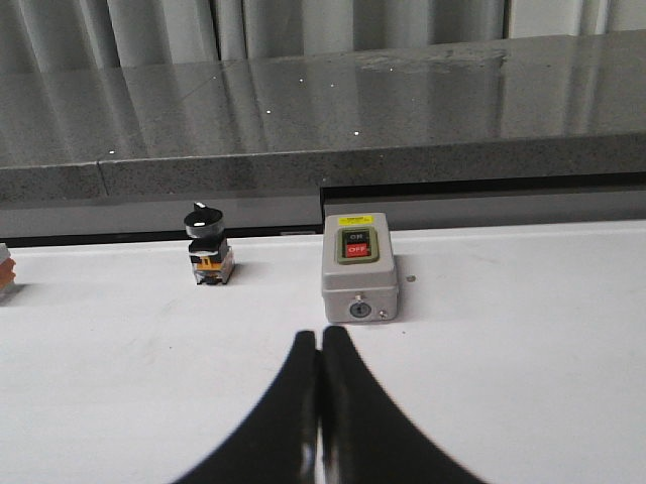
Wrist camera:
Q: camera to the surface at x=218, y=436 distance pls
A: around 31 cm
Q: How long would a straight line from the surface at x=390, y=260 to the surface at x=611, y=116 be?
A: around 30 cm
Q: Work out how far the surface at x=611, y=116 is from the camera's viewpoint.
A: around 50 cm
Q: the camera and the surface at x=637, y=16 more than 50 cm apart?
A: yes
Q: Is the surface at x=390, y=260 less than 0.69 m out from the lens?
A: yes
